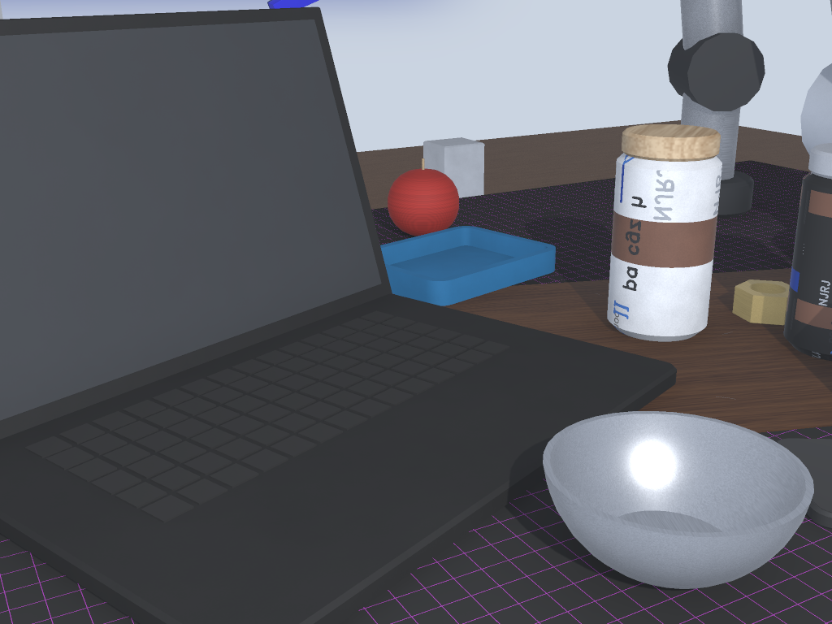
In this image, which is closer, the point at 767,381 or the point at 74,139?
the point at 74,139

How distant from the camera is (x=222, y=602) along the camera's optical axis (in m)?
0.36

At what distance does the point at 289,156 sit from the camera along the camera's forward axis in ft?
2.14

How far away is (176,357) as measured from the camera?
57.2 centimetres

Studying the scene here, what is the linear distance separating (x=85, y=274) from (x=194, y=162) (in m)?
0.10

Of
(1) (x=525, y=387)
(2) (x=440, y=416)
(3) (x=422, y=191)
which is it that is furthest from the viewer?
(3) (x=422, y=191)

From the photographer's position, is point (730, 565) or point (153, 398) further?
point (153, 398)

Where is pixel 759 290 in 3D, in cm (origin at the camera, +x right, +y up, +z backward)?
(24.8, 1.6, -70.3)

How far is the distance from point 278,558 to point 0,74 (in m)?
0.30

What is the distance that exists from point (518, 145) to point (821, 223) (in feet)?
17.22

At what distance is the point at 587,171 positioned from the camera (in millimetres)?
4942

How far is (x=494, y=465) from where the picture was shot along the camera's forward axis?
460mm

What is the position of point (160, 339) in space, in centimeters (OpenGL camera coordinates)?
(-14.9, -1.6, -56.5)

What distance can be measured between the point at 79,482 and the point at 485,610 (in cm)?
20.0

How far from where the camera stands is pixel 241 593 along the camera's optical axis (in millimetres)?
366

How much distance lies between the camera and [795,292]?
0.62 meters

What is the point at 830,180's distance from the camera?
58.4 cm
